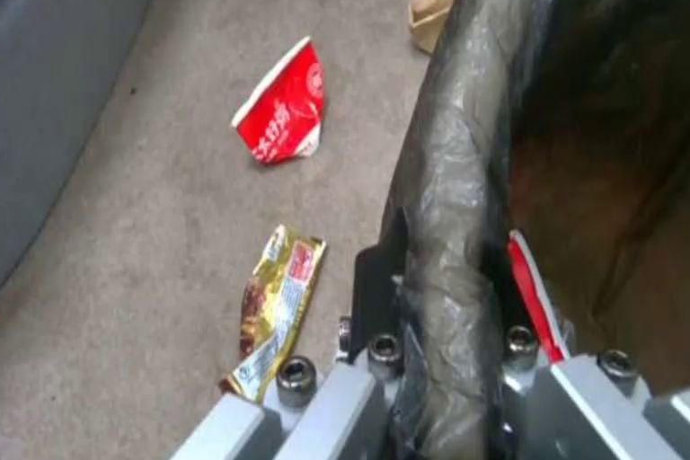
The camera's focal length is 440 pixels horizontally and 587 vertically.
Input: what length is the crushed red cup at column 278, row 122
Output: It's about 14.6 cm long.
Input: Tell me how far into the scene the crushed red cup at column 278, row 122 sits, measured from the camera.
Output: That's 62.2 cm.
